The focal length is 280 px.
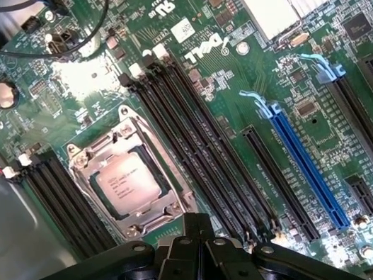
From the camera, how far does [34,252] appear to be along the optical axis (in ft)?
0.714

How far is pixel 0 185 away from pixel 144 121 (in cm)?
13.5

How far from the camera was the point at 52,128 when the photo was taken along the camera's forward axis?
0.726ft

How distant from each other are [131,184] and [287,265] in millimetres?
139

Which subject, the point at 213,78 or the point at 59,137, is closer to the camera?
the point at 213,78

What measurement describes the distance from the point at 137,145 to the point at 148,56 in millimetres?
64

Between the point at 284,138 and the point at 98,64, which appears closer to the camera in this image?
the point at 284,138

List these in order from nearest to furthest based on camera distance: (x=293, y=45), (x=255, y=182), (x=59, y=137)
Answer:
(x=293, y=45) < (x=255, y=182) < (x=59, y=137)

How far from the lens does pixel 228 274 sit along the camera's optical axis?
8.4cm

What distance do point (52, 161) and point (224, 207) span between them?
14.2 cm

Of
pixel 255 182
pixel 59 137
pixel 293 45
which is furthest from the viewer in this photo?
pixel 59 137

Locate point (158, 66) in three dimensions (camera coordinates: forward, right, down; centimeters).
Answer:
(18.6, -1.9, -4.9)

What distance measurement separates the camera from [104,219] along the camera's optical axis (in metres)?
0.232

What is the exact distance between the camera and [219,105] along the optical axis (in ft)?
0.643

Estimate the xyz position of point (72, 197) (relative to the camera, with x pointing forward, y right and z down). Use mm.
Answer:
(229, -96, 49)

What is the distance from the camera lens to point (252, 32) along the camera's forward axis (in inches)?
7.22

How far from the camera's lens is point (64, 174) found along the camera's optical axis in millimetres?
224

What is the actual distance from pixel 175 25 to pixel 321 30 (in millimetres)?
93

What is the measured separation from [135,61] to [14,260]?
0.571 ft

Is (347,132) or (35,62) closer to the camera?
(347,132)

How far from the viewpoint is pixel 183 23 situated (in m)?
0.189

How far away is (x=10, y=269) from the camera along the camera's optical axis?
0.194 m

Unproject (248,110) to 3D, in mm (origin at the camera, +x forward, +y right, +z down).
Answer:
(194, 42, -20)
